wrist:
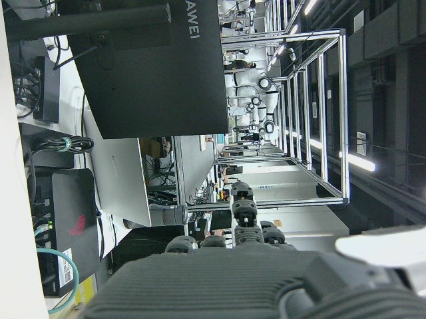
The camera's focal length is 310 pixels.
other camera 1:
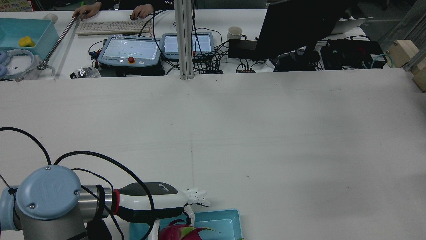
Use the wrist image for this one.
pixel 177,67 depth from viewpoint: 64.3 cm.
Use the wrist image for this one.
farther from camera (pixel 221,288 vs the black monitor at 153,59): The black monitor at 153,59.
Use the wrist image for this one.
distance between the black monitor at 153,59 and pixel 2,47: 26.4 cm.
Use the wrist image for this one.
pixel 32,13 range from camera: 63.3 cm.
